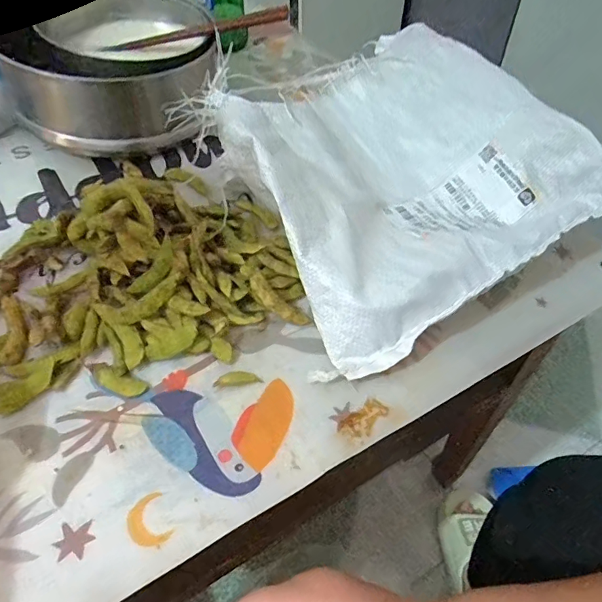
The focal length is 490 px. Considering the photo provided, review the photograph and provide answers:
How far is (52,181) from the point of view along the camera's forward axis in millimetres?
513

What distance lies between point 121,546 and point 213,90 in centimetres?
35.9

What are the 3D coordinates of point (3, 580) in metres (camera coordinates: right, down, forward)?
(-0.163, 0.154, 0.270)

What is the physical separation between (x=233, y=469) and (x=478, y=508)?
0.606 meters

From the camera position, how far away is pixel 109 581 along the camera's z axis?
268 mm

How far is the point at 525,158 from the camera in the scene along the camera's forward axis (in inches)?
16.54

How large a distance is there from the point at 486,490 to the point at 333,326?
609mm

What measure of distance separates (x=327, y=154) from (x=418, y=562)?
2.083 ft

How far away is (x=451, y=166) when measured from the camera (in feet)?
1.510

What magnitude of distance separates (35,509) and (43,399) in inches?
2.98

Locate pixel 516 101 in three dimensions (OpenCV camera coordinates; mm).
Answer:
(192, -177, 434)

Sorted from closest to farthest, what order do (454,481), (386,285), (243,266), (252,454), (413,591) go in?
(252,454) < (386,285) < (243,266) < (413,591) < (454,481)

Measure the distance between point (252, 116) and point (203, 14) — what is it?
24.3 cm

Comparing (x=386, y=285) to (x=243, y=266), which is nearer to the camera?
(x=386, y=285)

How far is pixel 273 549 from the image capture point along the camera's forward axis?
75.4cm

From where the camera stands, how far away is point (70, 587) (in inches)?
10.50

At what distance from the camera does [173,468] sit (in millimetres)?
310

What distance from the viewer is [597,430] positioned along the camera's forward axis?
34.31 inches

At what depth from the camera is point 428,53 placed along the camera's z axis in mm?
498

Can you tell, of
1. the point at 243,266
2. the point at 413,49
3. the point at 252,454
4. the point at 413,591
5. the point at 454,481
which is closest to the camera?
the point at 252,454

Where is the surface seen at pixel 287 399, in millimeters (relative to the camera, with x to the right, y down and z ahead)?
(-9, 70, 341)

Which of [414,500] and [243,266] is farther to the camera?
[414,500]

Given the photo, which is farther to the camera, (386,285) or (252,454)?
(386,285)
